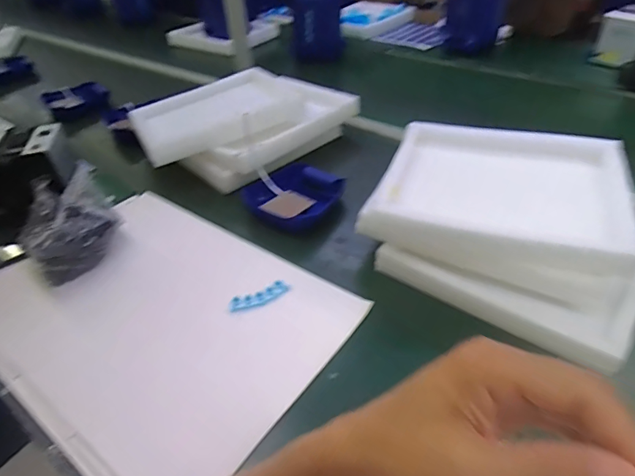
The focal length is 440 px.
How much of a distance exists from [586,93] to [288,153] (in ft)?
3.122

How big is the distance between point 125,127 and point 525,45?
132.4 centimetres

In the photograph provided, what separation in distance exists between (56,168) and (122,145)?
0.347m

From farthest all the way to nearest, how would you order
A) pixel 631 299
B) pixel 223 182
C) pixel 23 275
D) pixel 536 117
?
pixel 536 117 > pixel 223 182 > pixel 23 275 > pixel 631 299

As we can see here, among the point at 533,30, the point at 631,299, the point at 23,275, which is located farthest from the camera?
the point at 533,30

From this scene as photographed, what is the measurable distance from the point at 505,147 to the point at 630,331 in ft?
1.180

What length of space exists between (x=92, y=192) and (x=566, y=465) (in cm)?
84.3

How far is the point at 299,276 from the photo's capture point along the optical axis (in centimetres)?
88.3

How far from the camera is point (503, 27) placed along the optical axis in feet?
4.845

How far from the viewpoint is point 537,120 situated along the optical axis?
136.6 cm

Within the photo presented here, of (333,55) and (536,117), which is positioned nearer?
(536,117)

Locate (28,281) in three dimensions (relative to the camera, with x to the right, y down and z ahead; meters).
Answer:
(-0.492, 0.074, 0.752)

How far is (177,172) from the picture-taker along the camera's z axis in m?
0.888

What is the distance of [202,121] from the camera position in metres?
1.109

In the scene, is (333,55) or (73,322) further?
(333,55)

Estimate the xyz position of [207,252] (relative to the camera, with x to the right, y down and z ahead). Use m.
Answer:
(-0.225, 0.031, 0.907)

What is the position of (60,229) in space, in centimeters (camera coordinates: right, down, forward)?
(-41.3, -1.3, 71.0)

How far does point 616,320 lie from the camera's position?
588 millimetres

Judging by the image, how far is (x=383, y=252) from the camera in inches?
28.50

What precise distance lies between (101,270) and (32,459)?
488 millimetres

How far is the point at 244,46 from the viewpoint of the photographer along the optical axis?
1.295 m

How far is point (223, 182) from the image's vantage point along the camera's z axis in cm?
92.8

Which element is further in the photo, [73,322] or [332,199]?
[332,199]
